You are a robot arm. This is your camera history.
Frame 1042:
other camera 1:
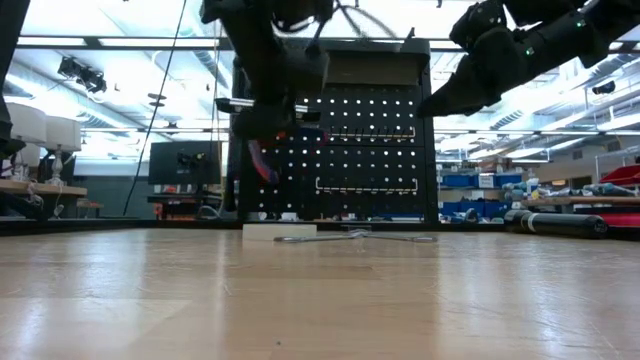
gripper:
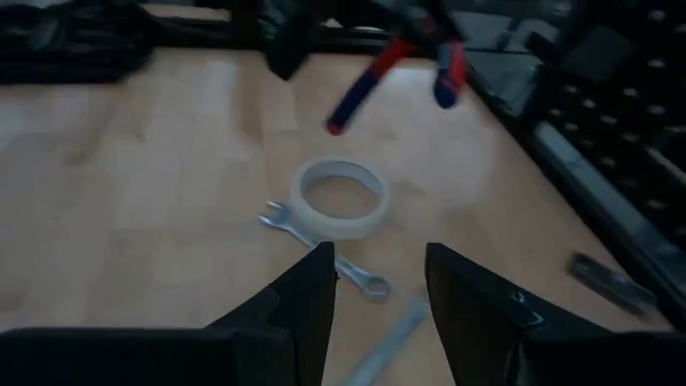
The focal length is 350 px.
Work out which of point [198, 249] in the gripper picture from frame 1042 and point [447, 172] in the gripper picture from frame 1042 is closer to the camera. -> point [198, 249] in the gripper picture from frame 1042
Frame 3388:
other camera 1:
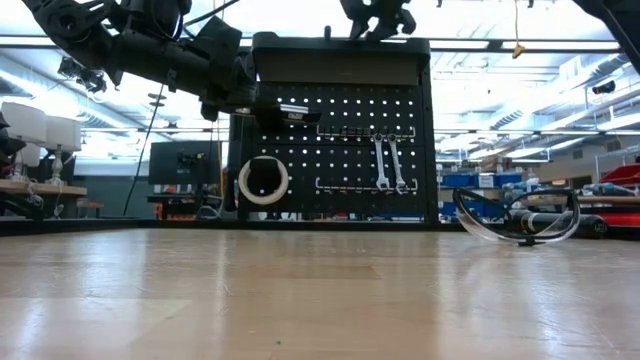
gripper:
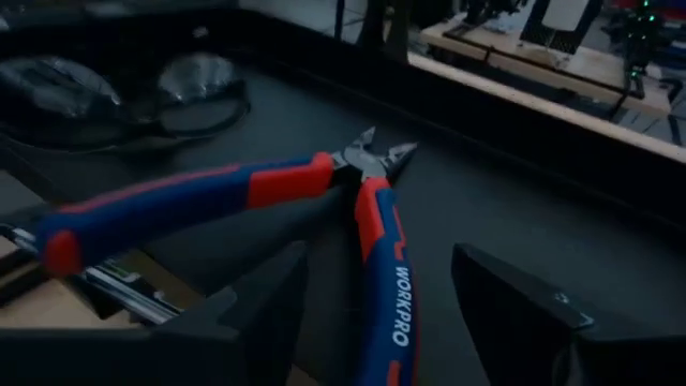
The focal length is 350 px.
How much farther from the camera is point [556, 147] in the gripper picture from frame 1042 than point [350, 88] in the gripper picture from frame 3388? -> 0.148 meters
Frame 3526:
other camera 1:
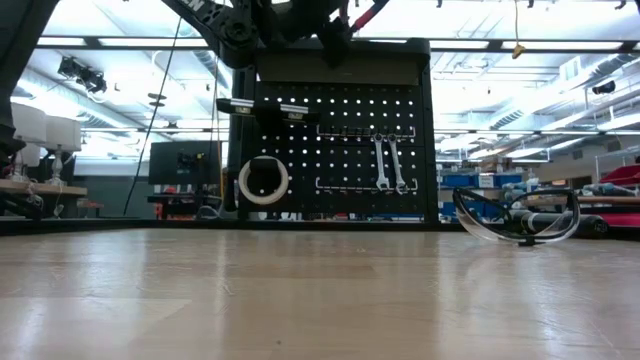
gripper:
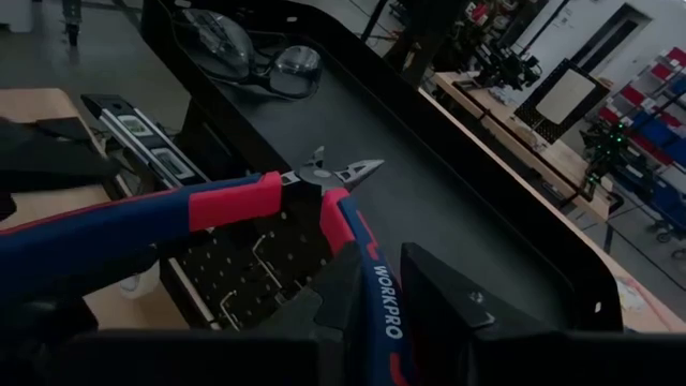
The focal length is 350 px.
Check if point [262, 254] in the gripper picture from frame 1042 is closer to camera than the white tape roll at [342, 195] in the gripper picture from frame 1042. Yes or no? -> yes
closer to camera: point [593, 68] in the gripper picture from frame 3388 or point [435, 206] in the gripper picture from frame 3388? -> point [435, 206] in the gripper picture from frame 3388
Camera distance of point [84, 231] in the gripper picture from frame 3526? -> 0.102 meters
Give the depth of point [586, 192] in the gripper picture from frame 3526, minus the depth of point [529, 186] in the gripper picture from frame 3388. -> 1.661 meters
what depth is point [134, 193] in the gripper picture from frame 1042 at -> 0.328 meters
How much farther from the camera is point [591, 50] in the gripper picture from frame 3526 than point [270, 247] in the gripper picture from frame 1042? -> 3.884 meters
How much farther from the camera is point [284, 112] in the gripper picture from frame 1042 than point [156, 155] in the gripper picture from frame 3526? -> 0.107 meters
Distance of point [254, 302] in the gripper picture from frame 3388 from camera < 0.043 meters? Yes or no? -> no
